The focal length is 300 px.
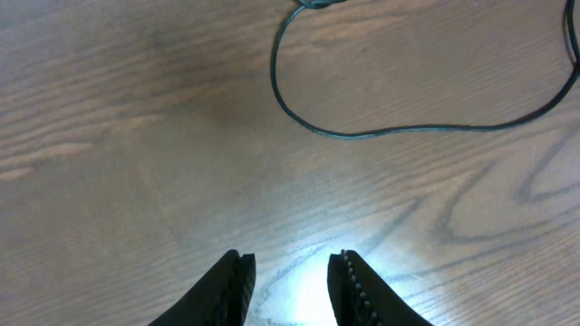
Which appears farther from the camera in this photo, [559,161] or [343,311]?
[559,161]

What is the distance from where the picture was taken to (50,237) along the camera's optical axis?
275 millimetres

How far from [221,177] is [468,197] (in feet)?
0.828

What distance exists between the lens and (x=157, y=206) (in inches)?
11.16

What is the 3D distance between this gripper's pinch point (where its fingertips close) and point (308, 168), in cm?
20.3

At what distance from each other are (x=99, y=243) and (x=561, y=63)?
515 millimetres

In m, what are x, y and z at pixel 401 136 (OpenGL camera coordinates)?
(0.112, 0.028, -0.303)

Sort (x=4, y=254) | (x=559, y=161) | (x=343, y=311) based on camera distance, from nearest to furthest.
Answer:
(x=343, y=311), (x=4, y=254), (x=559, y=161)

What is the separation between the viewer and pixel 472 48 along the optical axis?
31.5cm

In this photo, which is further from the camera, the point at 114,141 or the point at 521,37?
the point at 521,37

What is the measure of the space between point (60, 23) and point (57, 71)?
0.048 meters

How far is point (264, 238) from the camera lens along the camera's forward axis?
28.7 centimetres

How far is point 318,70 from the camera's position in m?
0.303

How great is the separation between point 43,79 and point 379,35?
341 millimetres

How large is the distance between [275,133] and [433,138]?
16.4cm

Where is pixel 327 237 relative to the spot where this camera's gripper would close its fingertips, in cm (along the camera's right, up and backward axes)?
(3.6, -4.0, -19.6)

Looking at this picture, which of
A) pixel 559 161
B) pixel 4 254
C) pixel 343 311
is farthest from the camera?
pixel 559 161

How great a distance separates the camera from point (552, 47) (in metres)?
0.321

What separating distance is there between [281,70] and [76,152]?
216 millimetres

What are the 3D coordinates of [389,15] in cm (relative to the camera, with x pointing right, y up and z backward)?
(10.3, 15.7, -31.2)

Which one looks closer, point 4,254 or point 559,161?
point 4,254

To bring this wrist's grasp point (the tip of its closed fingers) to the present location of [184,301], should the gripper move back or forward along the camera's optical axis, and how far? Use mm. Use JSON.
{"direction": "back", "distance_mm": 33}

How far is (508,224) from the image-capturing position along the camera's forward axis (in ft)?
0.994

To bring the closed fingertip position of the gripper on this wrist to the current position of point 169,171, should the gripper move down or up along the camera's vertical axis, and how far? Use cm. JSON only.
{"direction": "up", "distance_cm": 2.6}

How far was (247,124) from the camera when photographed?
29.5cm

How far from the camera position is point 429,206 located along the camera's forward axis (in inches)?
11.79

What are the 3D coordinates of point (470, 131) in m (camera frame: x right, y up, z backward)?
(0.188, 0.033, -0.308)
